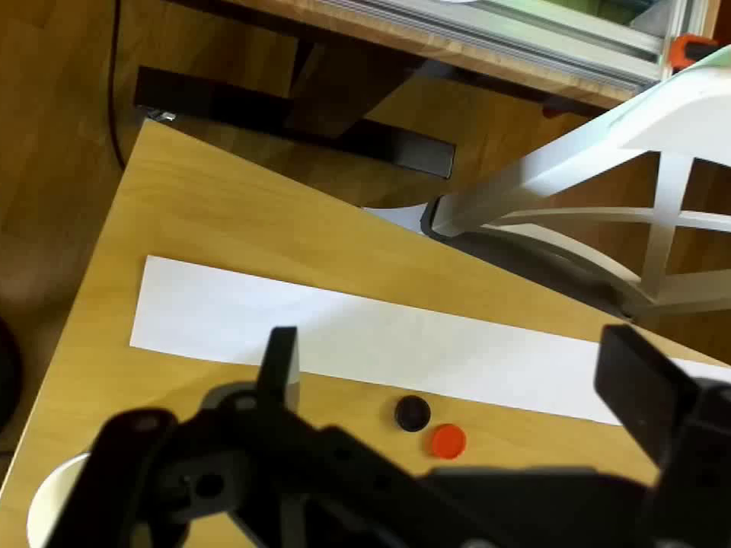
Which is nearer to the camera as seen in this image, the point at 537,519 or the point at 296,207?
the point at 537,519

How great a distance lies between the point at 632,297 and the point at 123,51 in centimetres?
123.6

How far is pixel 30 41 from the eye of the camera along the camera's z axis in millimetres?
1267

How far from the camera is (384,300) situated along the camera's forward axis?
19.25 inches

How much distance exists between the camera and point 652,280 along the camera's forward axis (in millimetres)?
957

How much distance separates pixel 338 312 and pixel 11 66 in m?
1.221

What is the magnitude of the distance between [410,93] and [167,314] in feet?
3.954

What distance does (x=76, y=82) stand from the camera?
4.231 feet

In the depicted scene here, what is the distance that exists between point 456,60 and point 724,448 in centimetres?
54.9

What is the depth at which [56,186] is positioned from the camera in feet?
4.217

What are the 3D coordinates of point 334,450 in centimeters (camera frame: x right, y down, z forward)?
(-0.5, 3.0, 9.3)

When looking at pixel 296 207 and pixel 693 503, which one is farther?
pixel 296 207

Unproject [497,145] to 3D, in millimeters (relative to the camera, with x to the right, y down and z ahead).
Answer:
(363, -354, 1556)

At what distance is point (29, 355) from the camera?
1288 millimetres

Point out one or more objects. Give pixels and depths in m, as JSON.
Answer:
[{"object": "white paper strip", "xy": [387, 336], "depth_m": 0.488}]

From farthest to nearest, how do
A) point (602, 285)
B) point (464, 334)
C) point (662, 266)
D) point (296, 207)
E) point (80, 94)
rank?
1. point (80, 94)
2. point (602, 285)
3. point (662, 266)
4. point (464, 334)
5. point (296, 207)

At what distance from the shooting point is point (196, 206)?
1.466 feet

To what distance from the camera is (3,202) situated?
4.138ft
